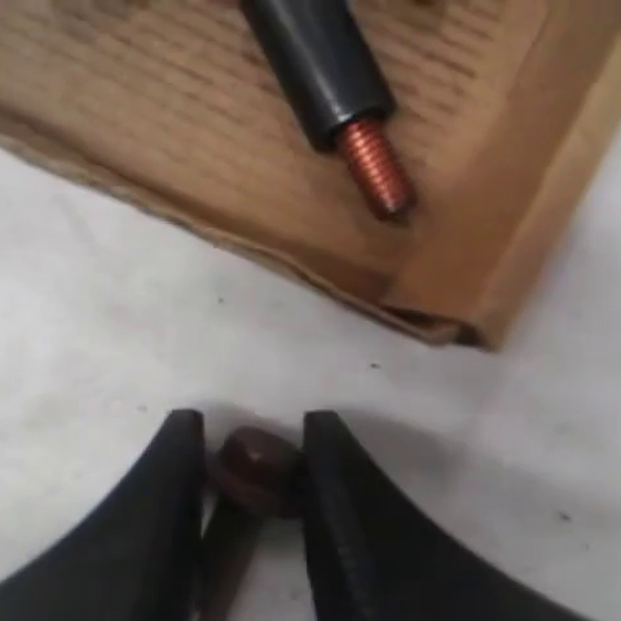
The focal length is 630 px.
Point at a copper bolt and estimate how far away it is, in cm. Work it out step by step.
Location: (374, 164)
Endpoints: (353, 121), (398, 216)
Apparent size = sqrt((398 - 353)^2 + (216 - 121)^2) = 105 px
True size: about 2.0 cm
Depth = focal length * true size / apparent size = 630 * 2.0 / 105 = 12.0 cm
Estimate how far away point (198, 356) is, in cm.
13.4
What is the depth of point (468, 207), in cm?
11.7
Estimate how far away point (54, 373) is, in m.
0.135
